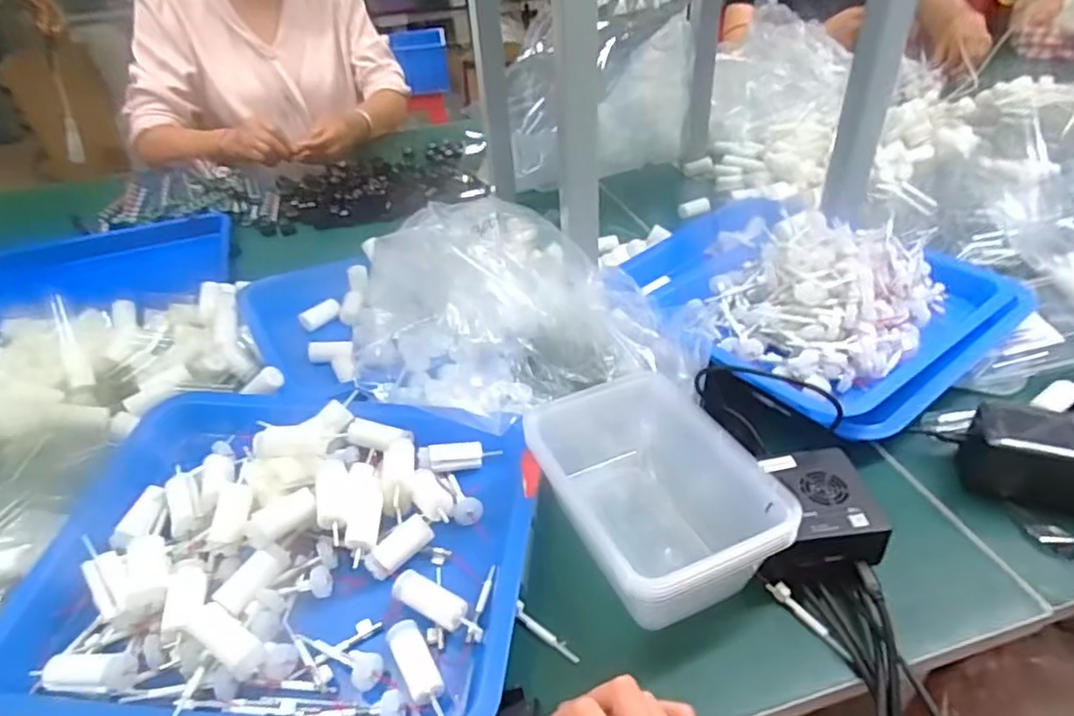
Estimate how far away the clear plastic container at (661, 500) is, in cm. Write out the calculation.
Edges: (597, 385), (735, 594)
Physical span ≈ 17.0 cm
Span in pixels = √((735 - 597)² + (594 - 385)²) = 250 px
Focal length ≈ 630 px
Depth = focal length × physical span / span in pixels = 630 × 17.0 / 250 = 42.8 cm
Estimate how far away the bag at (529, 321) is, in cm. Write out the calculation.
Edges: (363, 296), (707, 344)
Physical span ≈ 30.4 cm
Span in pixels = √((707 - 363)² + (344 - 296)²) = 347 px
Depth = focal length × physical span / span in pixels = 630 × 30.4 / 347 = 55.2 cm
